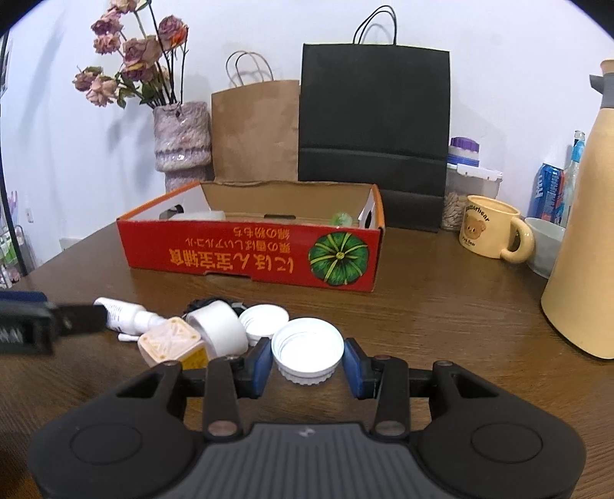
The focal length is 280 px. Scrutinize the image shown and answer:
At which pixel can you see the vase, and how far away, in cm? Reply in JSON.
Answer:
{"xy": [182, 134], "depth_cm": 49.1}

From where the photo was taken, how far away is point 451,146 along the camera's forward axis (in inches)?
15.93

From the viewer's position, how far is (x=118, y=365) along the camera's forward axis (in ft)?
0.626

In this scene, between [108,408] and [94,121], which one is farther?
[94,121]

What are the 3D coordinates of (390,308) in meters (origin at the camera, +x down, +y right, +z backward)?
(0.030, 0.081, -0.270)

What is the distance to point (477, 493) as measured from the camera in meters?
0.032

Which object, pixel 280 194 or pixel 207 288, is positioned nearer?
pixel 207 288

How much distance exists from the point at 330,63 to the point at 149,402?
50.8cm

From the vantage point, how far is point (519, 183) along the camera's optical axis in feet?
1.540

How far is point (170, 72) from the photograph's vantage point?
399 millimetres

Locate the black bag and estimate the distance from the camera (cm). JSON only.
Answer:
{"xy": [374, 111], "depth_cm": 39.9}

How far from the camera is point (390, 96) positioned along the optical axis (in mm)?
379

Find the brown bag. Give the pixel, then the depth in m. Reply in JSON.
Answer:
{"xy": [255, 130], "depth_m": 0.504}

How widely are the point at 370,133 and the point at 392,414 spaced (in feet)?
1.486

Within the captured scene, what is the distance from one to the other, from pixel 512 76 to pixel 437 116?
26.9 centimetres

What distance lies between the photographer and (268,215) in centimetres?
51.0

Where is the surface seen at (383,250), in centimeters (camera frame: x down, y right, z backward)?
(-3.7, 10.5, -38.9)

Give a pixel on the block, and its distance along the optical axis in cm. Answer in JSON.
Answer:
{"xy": [170, 341], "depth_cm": 17.8}

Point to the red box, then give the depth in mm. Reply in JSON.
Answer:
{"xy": [250, 251], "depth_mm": 292}

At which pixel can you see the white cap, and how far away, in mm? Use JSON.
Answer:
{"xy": [307, 351], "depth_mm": 138}

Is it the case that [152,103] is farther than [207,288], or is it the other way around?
[152,103]

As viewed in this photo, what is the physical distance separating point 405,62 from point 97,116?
2.966 ft

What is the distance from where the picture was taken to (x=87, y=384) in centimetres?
16.8
